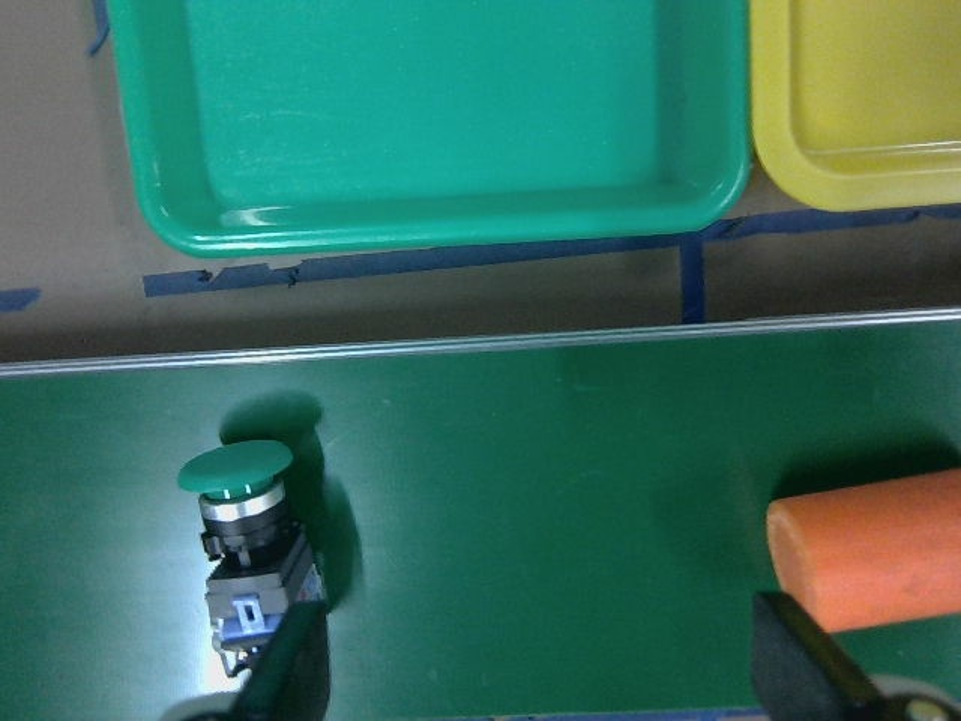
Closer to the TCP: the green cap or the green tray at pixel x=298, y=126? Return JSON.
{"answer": "green cap"}
